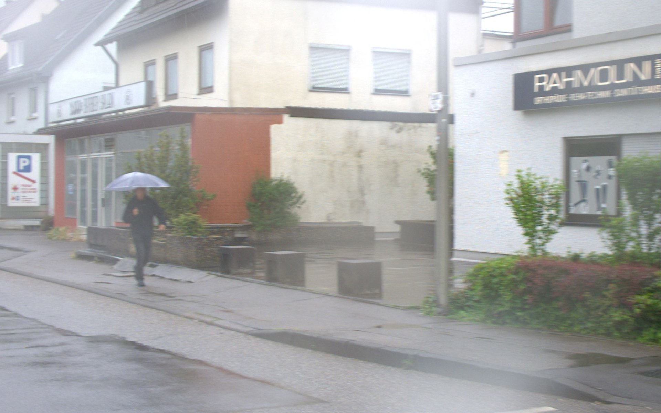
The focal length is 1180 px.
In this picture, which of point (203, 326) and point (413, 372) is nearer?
point (413, 372)

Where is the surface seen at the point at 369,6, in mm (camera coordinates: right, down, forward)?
(1118, -5253, 31877)

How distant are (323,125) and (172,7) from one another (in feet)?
28.9

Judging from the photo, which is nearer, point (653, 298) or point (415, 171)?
point (653, 298)

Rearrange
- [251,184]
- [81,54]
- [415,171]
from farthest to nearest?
[81,54]
[415,171]
[251,184]

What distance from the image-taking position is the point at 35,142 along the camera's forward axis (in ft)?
148

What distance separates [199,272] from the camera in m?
19.4

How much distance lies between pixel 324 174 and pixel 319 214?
95 centimetres

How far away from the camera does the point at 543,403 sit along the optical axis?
8408mm

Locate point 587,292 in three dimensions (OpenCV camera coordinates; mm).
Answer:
(2445, 845, 11143)

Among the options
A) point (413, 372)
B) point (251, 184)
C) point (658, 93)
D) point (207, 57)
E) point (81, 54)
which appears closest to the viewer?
point (413, 372)

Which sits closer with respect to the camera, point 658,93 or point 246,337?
point 246,337

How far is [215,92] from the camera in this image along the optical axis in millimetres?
31877

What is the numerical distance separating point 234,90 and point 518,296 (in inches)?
770

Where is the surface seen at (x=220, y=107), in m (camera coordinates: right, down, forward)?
(-2.46, -2.14, 26.81)

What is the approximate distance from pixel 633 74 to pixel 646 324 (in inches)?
277

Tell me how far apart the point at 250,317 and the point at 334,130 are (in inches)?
591

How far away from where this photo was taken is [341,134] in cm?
2824

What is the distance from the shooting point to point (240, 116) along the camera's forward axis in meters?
27.1

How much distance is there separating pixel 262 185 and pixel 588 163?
10604mm

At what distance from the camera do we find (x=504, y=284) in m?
12.1

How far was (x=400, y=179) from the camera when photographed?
1141 inches

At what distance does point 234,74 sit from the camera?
3051 cm
